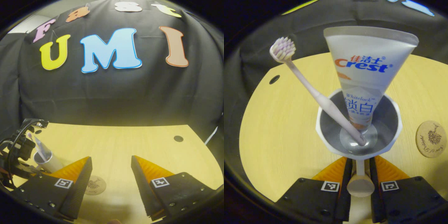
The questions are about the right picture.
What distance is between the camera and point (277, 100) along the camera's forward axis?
11.33 inches

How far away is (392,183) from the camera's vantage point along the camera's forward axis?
54 mm

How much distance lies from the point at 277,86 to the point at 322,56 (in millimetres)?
242

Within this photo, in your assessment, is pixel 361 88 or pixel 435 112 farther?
pixel 435 112

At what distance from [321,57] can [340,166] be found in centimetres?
45.5

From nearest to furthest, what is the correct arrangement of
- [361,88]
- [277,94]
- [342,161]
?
[361,88] → [342,161] → [277,94]

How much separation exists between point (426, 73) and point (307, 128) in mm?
464

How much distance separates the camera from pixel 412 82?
22.6cm

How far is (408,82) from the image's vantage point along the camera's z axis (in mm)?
229

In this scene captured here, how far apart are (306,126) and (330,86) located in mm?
137

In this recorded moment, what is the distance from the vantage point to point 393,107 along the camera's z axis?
85 millimetres

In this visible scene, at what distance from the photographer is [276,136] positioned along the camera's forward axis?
0.221m

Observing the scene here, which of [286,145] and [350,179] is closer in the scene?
[350,179]

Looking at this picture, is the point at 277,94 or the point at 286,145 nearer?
the point at 286,145

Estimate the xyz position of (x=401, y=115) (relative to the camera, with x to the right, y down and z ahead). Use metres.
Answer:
(0.143, 0.007, 0.186)

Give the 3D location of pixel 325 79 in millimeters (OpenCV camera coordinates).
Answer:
(-35, -112, 288)

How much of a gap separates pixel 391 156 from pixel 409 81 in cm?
25.3

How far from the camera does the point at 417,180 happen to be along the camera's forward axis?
0.044 metres

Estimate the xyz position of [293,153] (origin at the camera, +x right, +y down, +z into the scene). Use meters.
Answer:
(-0.099, 0.100, 0.191)

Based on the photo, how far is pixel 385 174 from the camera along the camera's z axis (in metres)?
0.073

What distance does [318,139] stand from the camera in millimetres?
196

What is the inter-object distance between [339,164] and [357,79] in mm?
112

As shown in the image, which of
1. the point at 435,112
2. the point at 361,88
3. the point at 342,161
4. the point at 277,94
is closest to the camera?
the point at 361,88
